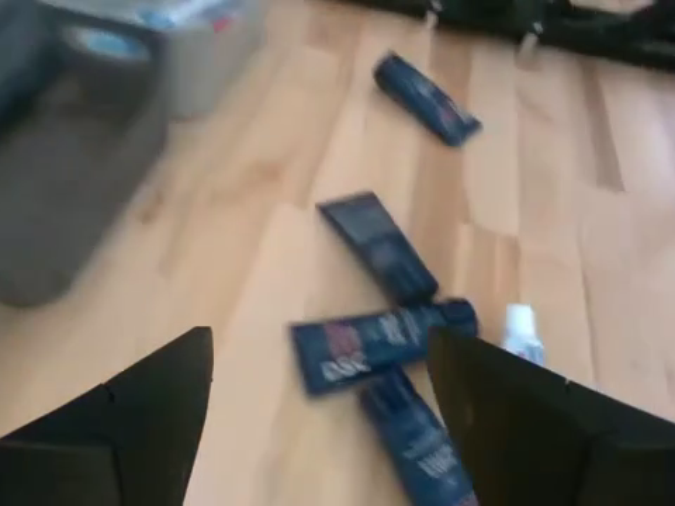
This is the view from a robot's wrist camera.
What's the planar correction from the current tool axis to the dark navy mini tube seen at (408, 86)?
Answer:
Right by 9.8 cm, up by 6.1 cm.
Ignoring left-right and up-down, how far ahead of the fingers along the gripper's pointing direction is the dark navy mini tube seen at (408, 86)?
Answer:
33.3 cm.
